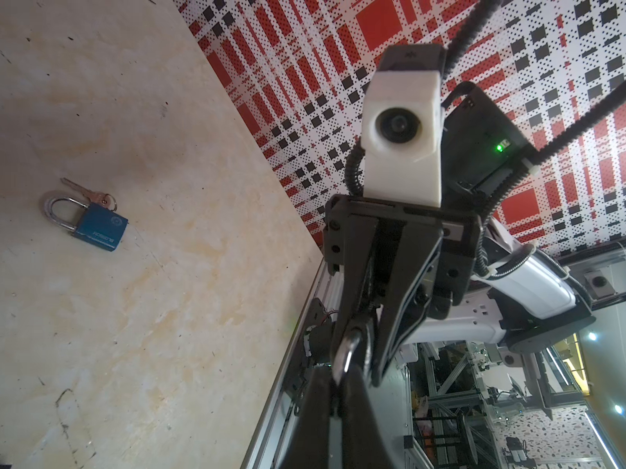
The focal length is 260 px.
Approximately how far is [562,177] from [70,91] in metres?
0.853

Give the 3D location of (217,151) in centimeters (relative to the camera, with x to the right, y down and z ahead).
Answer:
(-16.8, -14.0, 48.9)

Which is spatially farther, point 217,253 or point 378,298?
point 217,253

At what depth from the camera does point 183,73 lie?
484mm

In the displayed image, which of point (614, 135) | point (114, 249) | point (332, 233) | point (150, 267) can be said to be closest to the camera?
point (332, 233)

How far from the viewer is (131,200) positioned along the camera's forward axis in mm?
331

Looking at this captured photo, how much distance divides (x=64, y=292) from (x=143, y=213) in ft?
0.364

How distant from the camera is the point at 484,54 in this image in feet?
1.586

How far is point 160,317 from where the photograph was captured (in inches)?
12.30

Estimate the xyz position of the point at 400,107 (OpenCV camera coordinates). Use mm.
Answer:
(38, -51, 110)

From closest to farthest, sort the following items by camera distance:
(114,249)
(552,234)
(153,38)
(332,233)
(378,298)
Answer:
(378,298), (332,233), (114,249), (153,38), (552,234)

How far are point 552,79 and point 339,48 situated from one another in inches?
16.76

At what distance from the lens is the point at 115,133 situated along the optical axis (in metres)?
0.343

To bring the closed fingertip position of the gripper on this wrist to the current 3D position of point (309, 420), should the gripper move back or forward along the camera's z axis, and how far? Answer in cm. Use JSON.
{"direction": "back", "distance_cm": 2.5}

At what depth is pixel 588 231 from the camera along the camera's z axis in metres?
0.574

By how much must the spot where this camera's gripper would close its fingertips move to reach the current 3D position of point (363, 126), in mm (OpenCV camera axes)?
(16, -97, 27)

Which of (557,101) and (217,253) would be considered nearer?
(217,253)

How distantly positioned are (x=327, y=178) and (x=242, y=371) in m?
0.459

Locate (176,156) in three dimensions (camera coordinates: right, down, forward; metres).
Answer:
(-0.199, -0.108, 0.410)

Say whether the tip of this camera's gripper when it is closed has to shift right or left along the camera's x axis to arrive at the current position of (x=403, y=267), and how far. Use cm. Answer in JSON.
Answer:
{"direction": "right", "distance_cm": 4.0}

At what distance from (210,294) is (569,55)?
73.5 cm

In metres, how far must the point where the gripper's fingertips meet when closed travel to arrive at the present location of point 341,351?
0.011

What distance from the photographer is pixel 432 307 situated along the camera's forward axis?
0.563 ft

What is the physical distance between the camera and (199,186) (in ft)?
1.400

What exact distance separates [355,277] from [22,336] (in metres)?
0.267

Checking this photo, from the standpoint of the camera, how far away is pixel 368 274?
0.139 metres

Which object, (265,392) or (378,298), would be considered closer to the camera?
(378,298)
